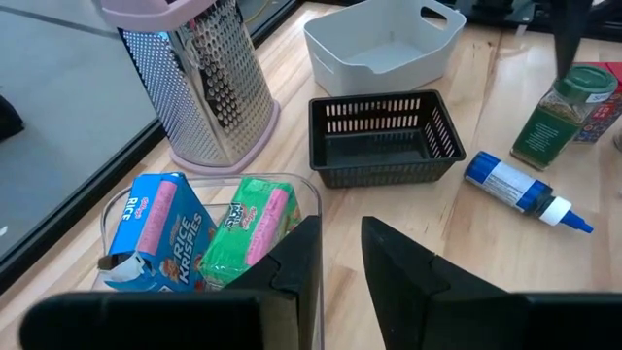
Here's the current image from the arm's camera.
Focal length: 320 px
Question: In gripper coordinates, how is the green-lidded jar near column 577, row 92 offset from the fingertips? Report lengths in metres. No need to be exact.
Answer: right by 0.23 m, up by 0.03 m, forward by 0.20 m

Question: Relative to my fingertips, how far to the side is the green packet near column 262, row 217? Report lengths in metres. No need to be exact.
Answer: left by 0.04 m

Question: Would the gripper still be short of the green packet near column 262, row 217 after advancing 0.2 m in the direction it points?
Answer: no

